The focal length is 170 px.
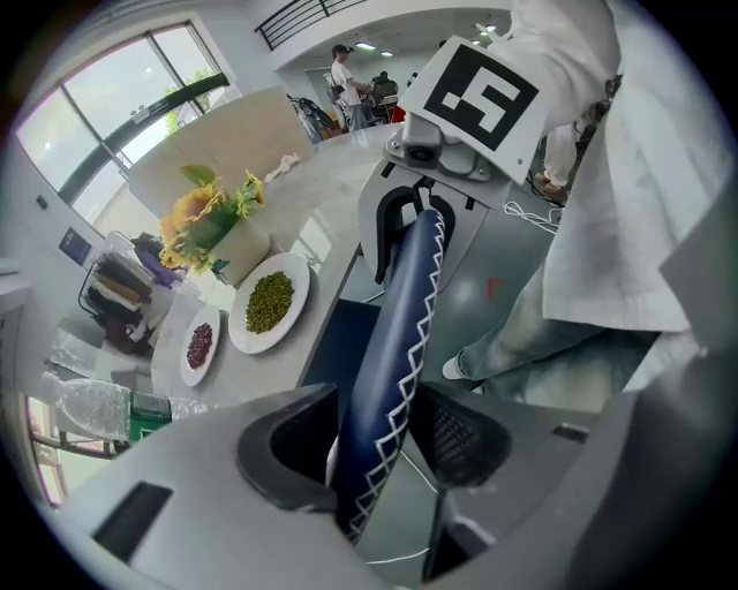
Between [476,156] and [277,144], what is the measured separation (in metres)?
1.188

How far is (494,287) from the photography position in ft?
2.838

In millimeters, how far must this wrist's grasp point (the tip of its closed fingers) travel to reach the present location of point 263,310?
183

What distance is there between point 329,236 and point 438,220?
184 millimetres

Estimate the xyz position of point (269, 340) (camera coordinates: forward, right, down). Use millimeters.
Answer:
(184, -120, 53)

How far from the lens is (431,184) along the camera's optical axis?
0.129m

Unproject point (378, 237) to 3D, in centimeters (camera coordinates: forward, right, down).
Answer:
(15.3, 0.7, -5.3)

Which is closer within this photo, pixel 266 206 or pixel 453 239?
pixel 453 239

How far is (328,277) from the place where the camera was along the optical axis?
8.55 inches

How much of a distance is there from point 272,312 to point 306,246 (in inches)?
4.77

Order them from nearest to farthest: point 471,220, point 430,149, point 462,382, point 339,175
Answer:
1. point 430,149
2. point 471,220
3. point 339,175
4. point 462,382

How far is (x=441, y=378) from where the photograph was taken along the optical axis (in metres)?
0.752

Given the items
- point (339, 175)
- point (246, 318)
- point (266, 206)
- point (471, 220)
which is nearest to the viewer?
point (471, 220)

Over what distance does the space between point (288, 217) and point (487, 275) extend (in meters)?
1.033

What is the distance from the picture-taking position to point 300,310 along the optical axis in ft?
0.626

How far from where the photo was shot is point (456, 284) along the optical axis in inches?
37.14

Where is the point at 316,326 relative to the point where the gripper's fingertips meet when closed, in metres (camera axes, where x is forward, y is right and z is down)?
(0.078, -0.069, -0.018)

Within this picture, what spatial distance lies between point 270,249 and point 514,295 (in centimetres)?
111.9

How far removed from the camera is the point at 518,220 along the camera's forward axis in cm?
101.0

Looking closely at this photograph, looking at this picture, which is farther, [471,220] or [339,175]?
[339,175]

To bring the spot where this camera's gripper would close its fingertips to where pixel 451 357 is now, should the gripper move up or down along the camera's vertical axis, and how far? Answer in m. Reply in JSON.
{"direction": "down", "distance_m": 0.253}

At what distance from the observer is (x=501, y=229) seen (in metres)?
1.016

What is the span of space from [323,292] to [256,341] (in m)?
0.107

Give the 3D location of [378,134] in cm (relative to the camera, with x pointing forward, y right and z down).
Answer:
(49.3, 2.7, -58.6)

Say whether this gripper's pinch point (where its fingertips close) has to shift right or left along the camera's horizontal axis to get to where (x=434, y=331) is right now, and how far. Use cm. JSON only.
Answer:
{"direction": "right", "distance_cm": 32.1}

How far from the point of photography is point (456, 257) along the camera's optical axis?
5.36 inches

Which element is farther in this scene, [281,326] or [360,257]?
[360,257]
